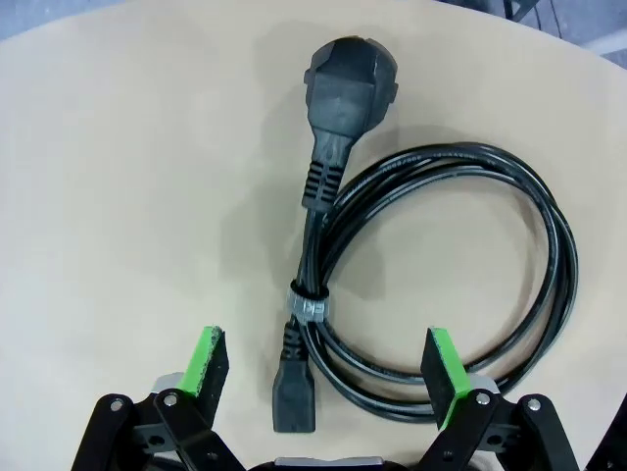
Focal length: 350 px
### How far does the spot at pixel [289, 362] lie from the point of view of this shot, in centimetres? Leave out the unit.
16.9

### How far does the spot at pixel [32, 156] lie from the point of view of this shot, in centimetres? Leave out the unit.
15.3

### How far does the spot at pixel [262, 88] lie from the point of view of this shot, in centimetres? Leave out the unit.
14.6

### How far does the spot at pixel [69, 403] lie from the point of view of this shot, in centimetres? Leave out the unit.
19.9

### How far does the spot at pixel [521, 253] lie from the point of view of this shot, in centimetres? Leave out the unit.
16.4

### How far does the spot at pixel [387, 17] lie from the point of view of this shot, in centimetres? Leave out the unit.
13.5

### What's the distance between the spot at pixel [437, 322] and the spot at pixel [262, 88], in centimetres? Leave out the unit.
14.3

